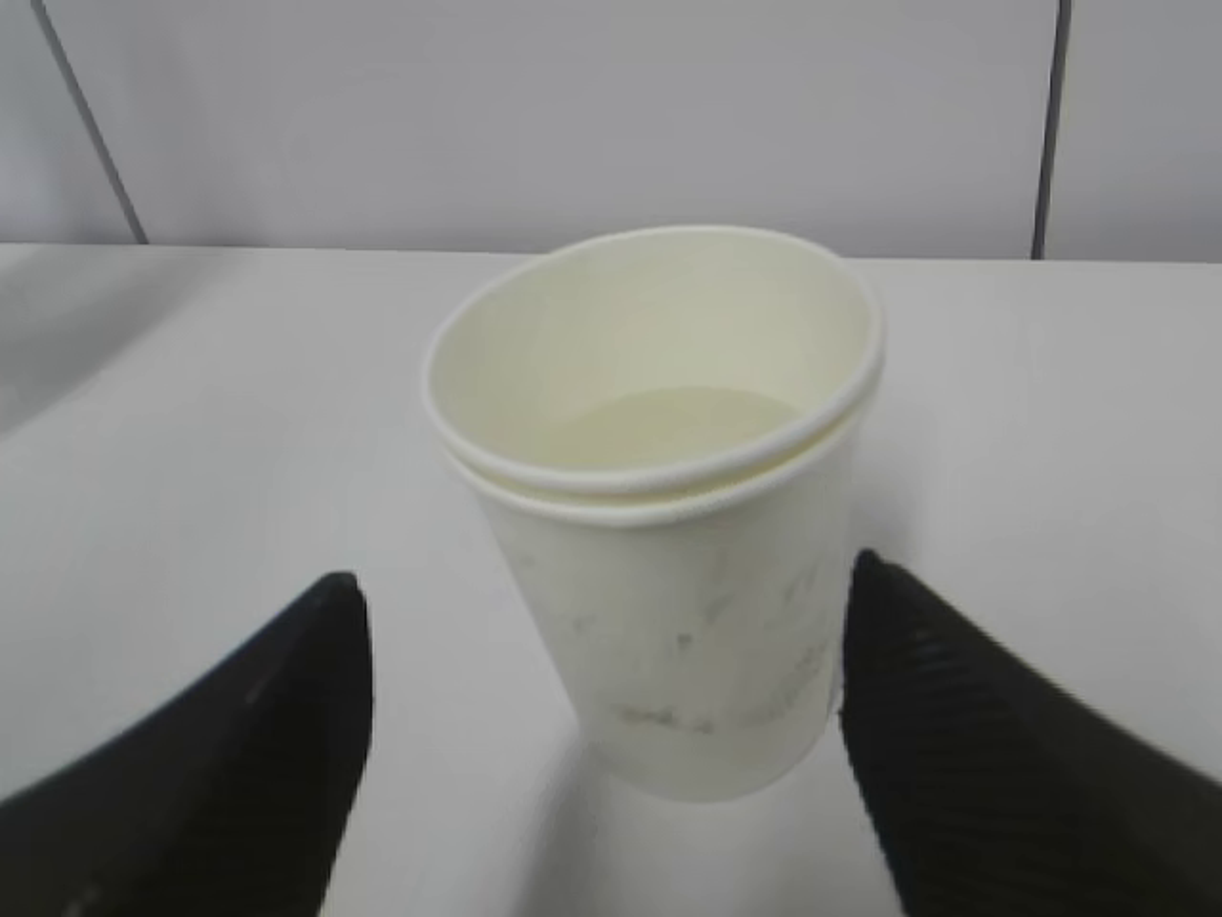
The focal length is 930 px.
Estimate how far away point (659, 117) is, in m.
0.345
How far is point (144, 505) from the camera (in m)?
0.287
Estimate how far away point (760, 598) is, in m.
0.144
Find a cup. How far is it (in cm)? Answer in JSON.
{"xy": [646, 402], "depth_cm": 19.5}
